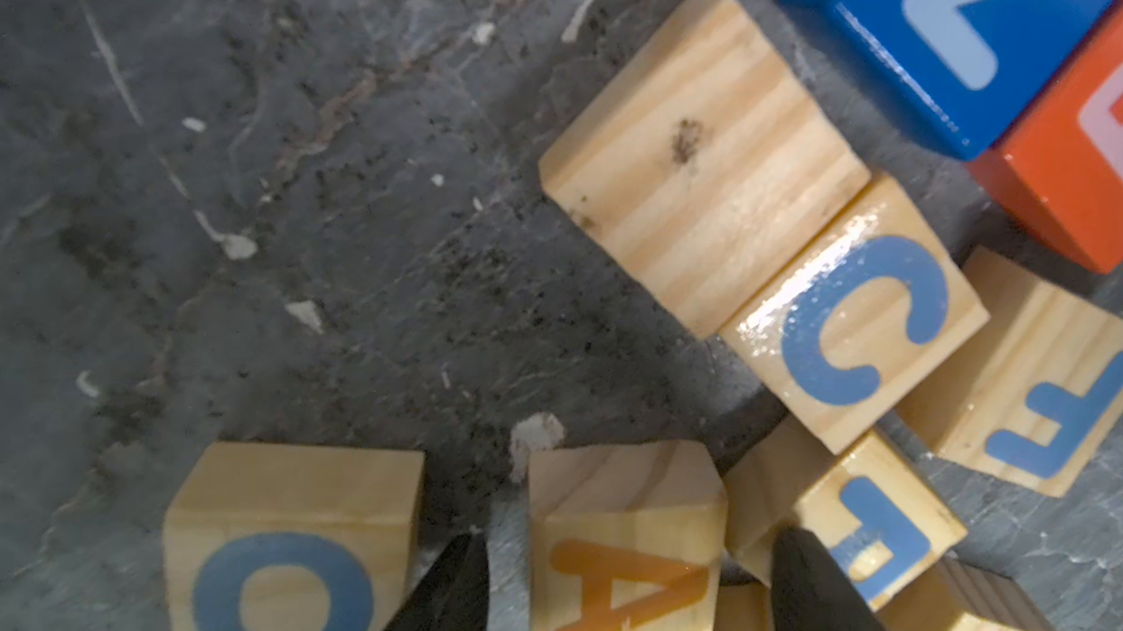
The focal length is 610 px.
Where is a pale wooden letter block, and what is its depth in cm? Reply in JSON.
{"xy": [627, 506], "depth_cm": 8.8}
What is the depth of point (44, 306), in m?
0.08
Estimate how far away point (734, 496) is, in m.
0.10
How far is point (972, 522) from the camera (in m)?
0.12
